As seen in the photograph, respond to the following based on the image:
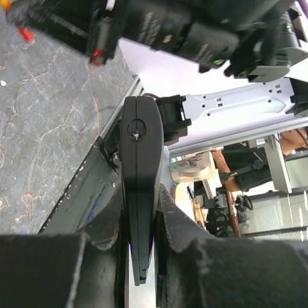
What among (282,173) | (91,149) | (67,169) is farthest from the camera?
(282,173)

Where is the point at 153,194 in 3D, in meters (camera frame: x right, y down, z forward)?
(0.000, 0.012, 0.078)

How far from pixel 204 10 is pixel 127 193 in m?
0.190

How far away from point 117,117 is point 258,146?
0.750 metres

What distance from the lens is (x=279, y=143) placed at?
1.010 m

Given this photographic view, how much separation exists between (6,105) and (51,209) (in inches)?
5.23

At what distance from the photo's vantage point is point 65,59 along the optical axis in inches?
16.36

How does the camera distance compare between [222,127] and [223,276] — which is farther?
[222,127]

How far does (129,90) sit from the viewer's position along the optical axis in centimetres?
68.0

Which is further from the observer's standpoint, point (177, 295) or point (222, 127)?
point (222, 127)

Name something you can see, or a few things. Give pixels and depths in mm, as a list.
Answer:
- remote control [141, 153]: 74 mm

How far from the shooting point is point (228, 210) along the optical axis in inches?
133.83

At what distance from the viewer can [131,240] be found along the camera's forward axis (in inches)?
3.80

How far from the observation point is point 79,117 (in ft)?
1.354

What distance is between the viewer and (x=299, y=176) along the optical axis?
14.070 feet

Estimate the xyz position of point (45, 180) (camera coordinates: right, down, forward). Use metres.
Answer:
(-0.135, 0.033, 0.309)

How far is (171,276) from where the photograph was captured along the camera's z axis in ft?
0.184

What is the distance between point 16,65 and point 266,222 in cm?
444.2
